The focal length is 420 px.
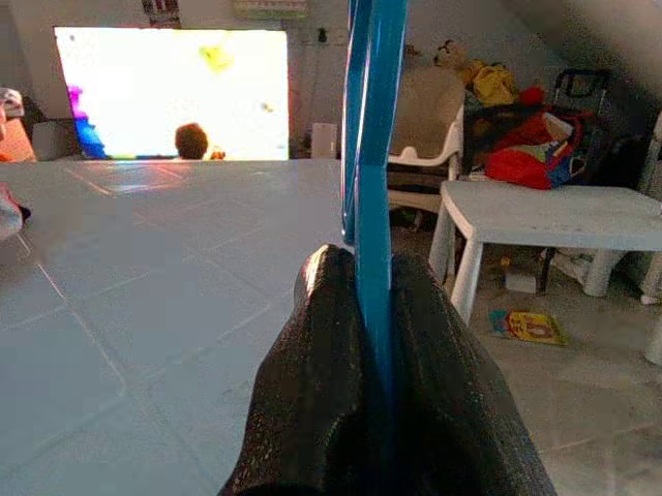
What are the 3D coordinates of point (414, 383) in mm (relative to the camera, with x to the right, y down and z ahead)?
(12, 20, 60)

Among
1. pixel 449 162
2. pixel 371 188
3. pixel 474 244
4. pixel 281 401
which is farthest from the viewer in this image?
pixel 449 162

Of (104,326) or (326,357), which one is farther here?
(104,326)

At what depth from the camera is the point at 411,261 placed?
0.09 m

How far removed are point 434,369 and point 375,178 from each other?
4.2 cm

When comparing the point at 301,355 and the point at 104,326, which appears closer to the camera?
the point at 301,355

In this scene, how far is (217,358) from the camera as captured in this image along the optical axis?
24.1 cm

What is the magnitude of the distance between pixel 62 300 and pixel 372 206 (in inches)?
11.61

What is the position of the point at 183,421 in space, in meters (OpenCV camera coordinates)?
(-0.070, 0.084, 0.198)

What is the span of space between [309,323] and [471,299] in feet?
4.15

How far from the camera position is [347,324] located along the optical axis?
0.07 m

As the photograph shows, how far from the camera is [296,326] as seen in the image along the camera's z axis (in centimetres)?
6.9

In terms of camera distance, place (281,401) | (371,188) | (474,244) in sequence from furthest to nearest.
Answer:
(474,244) → (371,188) → (281,401)

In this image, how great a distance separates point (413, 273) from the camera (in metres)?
0.08

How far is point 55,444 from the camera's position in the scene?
0.18 m

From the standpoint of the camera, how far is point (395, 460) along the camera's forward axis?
0.210ft

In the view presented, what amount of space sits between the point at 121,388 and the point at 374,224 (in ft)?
0.64

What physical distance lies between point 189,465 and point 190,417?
27 millimetres

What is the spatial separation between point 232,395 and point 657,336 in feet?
5.13

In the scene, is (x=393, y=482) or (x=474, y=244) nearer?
(x=393, y=482)

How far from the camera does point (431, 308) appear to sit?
2.80 inches

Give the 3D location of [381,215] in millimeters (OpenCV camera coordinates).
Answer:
(10, -6, 83)

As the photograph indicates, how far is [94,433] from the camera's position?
0.19m
